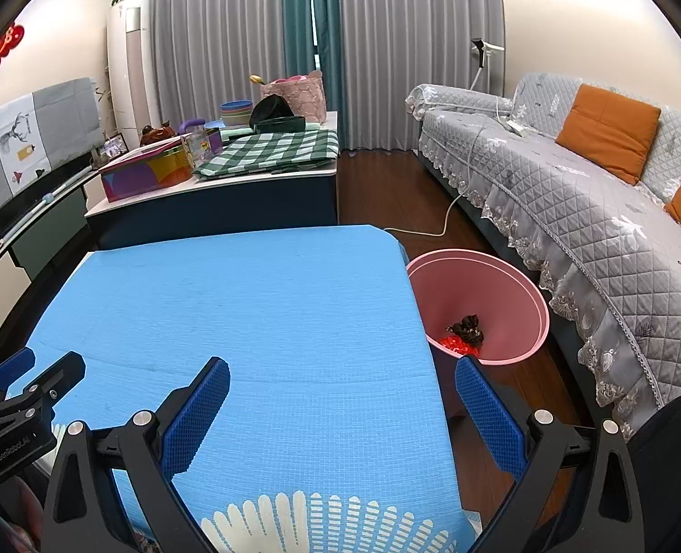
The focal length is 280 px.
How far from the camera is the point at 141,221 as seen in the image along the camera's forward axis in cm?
45.9

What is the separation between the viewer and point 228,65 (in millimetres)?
1611

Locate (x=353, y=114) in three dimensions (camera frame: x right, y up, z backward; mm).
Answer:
(103, 1282, -1950)

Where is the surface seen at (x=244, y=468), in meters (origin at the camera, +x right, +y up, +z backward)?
(-0.082, -0.162, -0.186)

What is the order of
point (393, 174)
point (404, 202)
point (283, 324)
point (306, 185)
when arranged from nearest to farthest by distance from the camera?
1. point (283, 324)
2. point (306, 185)
3. point (404, 202)
4. point (393, 174)

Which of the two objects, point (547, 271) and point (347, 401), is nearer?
point (347, 401)

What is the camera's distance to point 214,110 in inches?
72.37

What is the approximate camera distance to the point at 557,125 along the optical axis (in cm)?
99.7

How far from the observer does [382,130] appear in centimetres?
203.5

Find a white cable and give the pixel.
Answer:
[446, 224]

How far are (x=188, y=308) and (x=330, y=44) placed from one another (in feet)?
7.04

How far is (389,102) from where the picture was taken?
1.87 m

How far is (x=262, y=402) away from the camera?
0.782 feet

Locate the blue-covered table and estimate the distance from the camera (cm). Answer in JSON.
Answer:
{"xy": [251, 312], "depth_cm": 33.2}

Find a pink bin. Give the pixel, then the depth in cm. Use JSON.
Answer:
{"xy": [510, 289], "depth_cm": 43.8}

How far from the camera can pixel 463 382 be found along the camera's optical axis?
0.10m

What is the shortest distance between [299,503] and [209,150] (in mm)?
595

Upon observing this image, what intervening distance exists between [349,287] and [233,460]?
248 millimetres

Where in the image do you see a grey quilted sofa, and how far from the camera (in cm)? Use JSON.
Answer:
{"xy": [569, 189], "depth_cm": 45.1}

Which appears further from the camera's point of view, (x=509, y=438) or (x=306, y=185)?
(x=306, y=185)

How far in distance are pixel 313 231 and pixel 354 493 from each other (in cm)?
39.6
